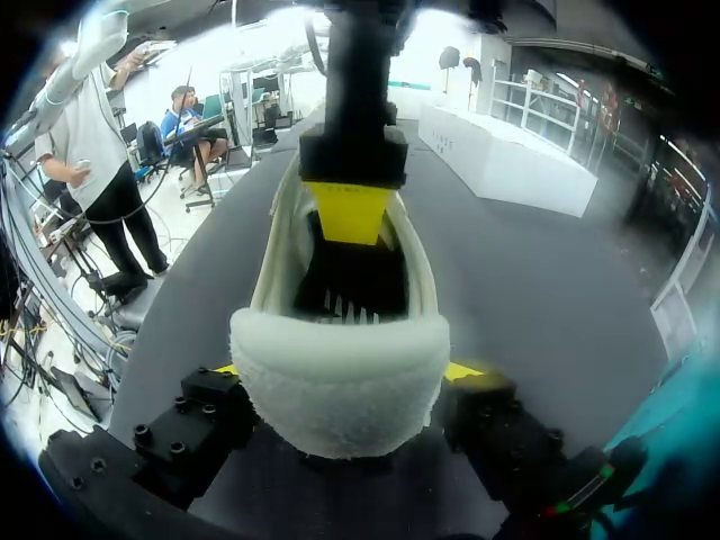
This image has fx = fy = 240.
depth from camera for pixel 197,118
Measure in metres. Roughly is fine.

1.4 metres

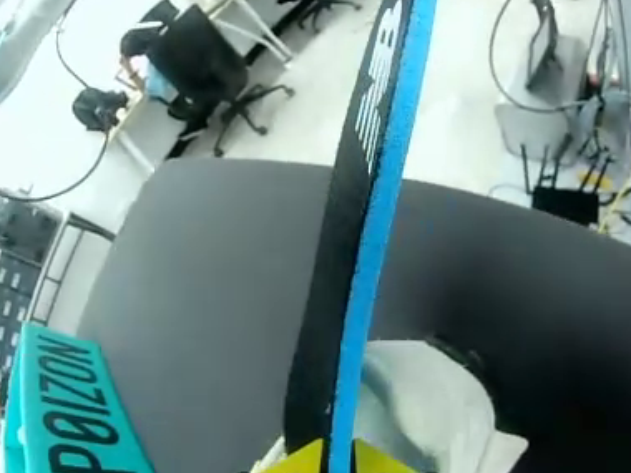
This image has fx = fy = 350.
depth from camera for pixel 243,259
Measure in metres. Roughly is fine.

0.4 metres

